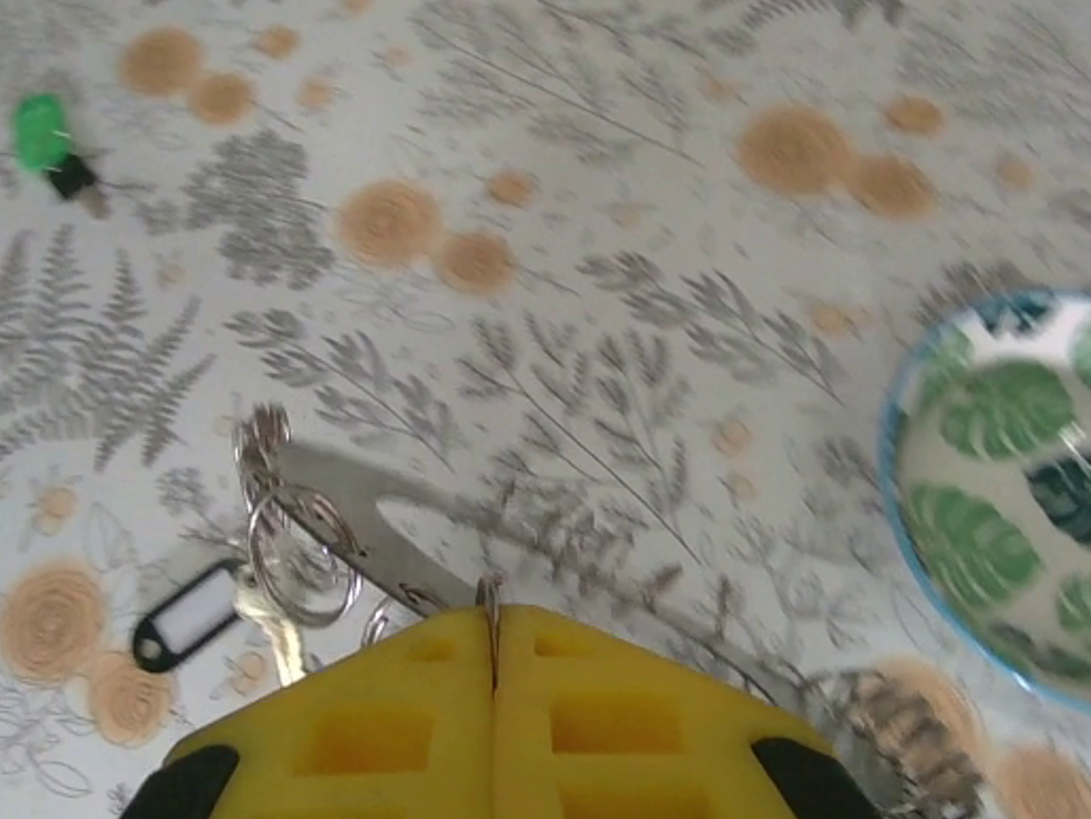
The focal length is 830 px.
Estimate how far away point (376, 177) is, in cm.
35.7
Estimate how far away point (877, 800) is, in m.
0.253
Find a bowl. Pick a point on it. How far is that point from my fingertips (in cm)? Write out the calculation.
Where the fingertips would meet: at (492, 648), depth ≈ 9.3 cm
Bowl: at (1015, 450), depth ≈ 28.2 cm
Forward = object depth - fingertip depth = 28.2 - 9.3 = 18.9 cm
Right of the fingertips ≈ 18.3 cm
Down from the fingertips ≈ 0.5 cm
Total distance = √(forward² + right² + down²) = √(18.9² + 18.3² + 0.5²) = 26.3 cm
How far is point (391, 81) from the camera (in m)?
0.377
